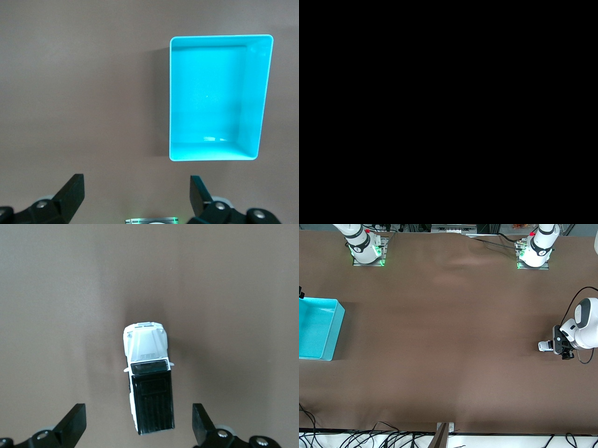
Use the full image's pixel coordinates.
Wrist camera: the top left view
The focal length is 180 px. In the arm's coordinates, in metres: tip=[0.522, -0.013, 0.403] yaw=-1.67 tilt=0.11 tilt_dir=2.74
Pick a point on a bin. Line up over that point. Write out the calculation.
Bin: at (174, 98)
Spot straight below the gripper: (150, 103)
Offset right in the picture ≈ 0.077 m
Offset up in the picture ≈ 0.015 m
Picture right, in the arm's axes = (cos(yaw), sin(yaw)) = (cos(-1.67), sin(-1.67)) = (-0.099, -0.995)
Picture up, in the arm's axes = (-sin(yaw), cos(yaw)) = (0.995, -0.099)
Move = offset right × picture right + offset up × picture up = 0.077 × (-0.099, -0.995) + 0.015 × (0.995, -0.099) = (0.007, -0.078) m
Goal = tip + move = (0.522, -0.013) + (0.007, -0.078) = (0.529, -0.091) m
Distance to move = √(0.007² + (-0.078)²) = 0.078 m
Lined up to begin with (within 0.02 m)? 0.078 ≥ 0.02, so no
